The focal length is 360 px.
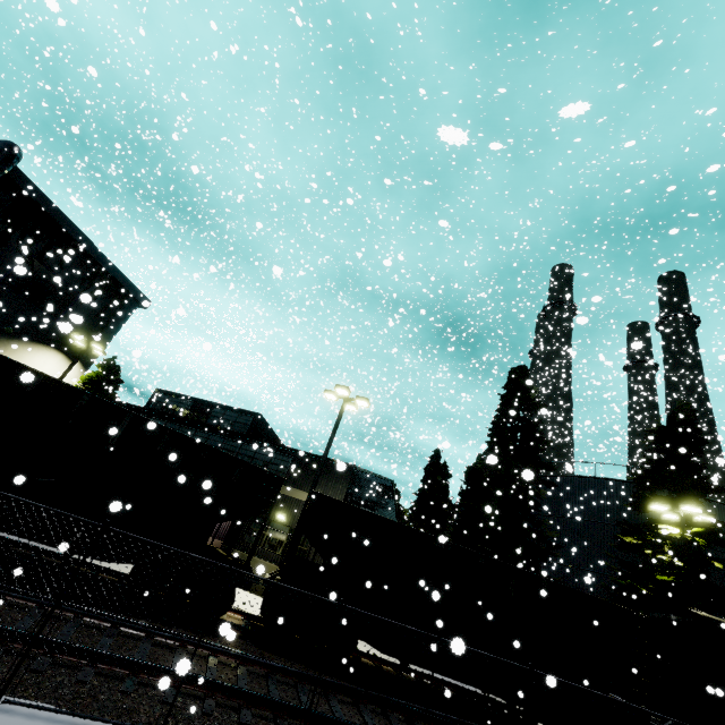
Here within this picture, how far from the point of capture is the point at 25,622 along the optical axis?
647 centimetres

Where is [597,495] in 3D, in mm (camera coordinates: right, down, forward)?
(16424, 9300, 25328)

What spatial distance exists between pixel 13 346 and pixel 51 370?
49.4ft

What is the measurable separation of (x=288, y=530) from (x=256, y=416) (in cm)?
1035

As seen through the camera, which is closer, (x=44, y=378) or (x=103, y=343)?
(x=44, y=378)

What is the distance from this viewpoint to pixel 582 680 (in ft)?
37.2

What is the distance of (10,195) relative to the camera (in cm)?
2108

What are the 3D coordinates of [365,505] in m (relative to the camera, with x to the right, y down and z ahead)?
(0.20, 10.02, 25.34)

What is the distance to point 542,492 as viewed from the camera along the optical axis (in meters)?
25.6

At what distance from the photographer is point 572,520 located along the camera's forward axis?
25.5 meters

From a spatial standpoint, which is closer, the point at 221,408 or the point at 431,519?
the point at 431,519

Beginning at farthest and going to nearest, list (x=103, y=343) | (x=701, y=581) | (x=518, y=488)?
(x=103, y=343) → (x=518, y=488) → (x=701, y=581)

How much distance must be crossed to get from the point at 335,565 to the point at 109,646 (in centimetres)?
612

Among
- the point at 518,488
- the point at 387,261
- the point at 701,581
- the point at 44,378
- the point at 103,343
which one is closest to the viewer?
the point at 387,261

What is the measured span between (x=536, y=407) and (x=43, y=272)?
35362mm

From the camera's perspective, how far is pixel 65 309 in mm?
25219

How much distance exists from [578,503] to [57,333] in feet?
126

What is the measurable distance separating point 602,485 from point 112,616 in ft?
93.9

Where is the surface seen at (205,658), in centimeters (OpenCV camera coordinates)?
(-343, 648, 793)

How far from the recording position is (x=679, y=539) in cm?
2233

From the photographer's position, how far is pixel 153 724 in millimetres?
5203

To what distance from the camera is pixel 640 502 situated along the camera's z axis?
1941 cm

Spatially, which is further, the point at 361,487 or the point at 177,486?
the point at 361,487
